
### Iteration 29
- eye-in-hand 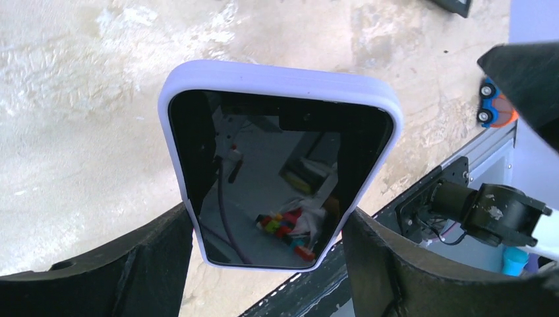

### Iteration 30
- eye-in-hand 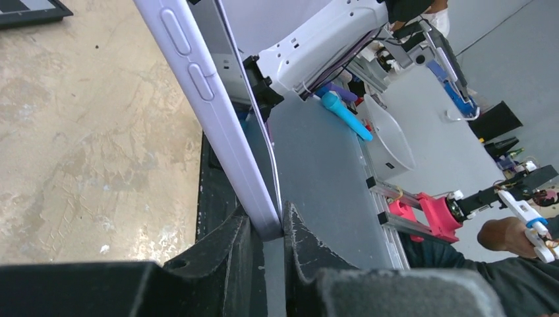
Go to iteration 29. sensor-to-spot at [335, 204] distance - 11.7 cm.

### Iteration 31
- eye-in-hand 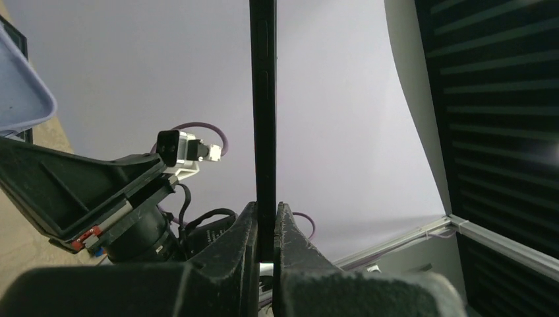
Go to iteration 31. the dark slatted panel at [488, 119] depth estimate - 198.8 cm.
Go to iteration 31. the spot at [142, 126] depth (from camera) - 71.3 cm.
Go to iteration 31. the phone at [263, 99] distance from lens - 10.1 cm.
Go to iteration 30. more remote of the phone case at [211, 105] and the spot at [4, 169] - The spot at [4, 169].
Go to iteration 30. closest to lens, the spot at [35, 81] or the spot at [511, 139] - The spot at [35, 81].
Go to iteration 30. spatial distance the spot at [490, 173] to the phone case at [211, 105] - 250.8 cm.
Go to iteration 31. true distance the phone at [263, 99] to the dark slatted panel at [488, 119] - 239.8 cm.
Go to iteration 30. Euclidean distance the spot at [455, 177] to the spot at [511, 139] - 50.0 cm.
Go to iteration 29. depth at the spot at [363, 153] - 9.3 cm.
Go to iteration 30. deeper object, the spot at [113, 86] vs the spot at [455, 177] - The spot at [455, 177].
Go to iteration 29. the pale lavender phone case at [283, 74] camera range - 7.9 cm.
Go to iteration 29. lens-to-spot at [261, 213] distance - 12.3 cm.
